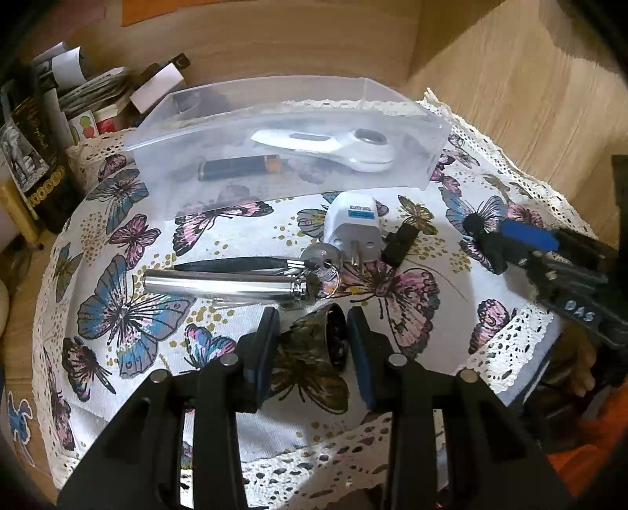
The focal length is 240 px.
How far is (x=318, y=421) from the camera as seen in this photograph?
95mm

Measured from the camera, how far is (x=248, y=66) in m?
0.286

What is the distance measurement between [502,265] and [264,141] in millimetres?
201

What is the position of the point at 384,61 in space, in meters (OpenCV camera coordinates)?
(0.138, -0.374, 0.345)

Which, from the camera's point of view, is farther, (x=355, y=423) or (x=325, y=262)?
(x=325, y=262)

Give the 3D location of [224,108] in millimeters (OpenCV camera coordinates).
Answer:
(-115, -185, 253)

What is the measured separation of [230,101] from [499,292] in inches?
13.64

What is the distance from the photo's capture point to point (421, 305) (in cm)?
14.1

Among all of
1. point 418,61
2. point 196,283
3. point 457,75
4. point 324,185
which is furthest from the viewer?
point 418,61

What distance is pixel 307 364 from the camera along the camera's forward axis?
0.114 meters

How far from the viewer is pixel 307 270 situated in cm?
13.7

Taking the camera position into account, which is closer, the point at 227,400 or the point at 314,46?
the point at 227,400

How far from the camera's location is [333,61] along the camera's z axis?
1.066 ft

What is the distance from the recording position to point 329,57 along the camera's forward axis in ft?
1.035

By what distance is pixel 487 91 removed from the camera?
241mm

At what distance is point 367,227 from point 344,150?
0.235 ft

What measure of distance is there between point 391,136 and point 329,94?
17.4cm
